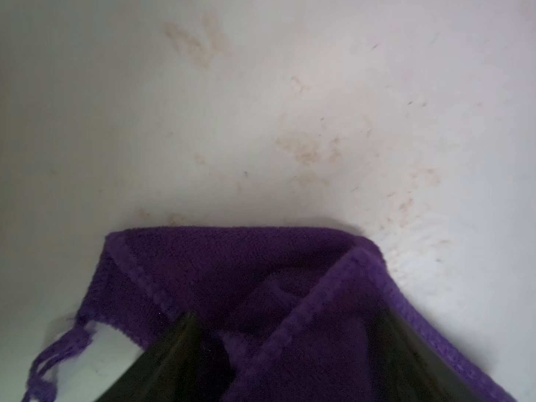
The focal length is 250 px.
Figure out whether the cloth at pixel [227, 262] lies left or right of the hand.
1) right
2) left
2
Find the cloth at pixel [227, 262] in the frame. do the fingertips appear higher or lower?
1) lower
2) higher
1
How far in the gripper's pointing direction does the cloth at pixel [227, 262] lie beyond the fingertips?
9mm
